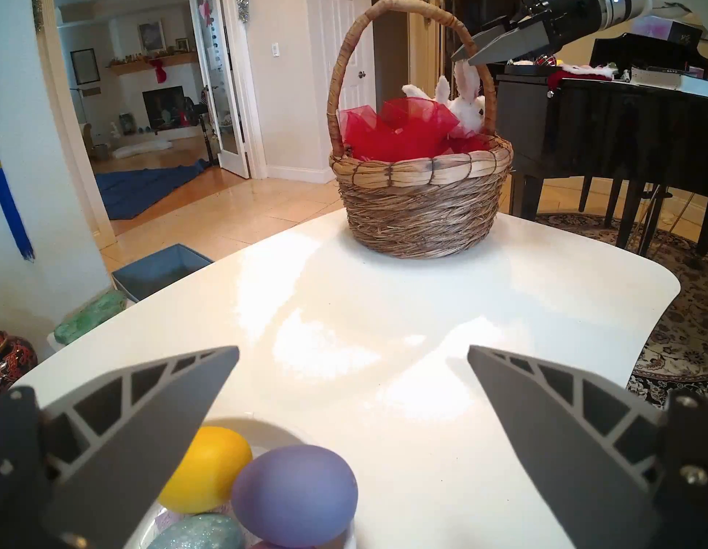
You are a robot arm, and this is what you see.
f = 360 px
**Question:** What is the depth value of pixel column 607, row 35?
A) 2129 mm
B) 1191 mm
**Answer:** A)

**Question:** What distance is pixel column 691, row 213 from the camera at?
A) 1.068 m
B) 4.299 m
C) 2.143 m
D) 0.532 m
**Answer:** C)

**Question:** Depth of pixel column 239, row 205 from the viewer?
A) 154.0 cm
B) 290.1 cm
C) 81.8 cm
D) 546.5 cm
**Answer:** B)

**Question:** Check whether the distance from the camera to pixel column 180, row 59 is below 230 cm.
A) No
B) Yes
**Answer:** A)

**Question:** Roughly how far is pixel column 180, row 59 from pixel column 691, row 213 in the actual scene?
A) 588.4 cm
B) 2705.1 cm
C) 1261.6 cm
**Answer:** A)

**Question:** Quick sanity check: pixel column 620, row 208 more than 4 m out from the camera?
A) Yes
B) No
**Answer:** B)

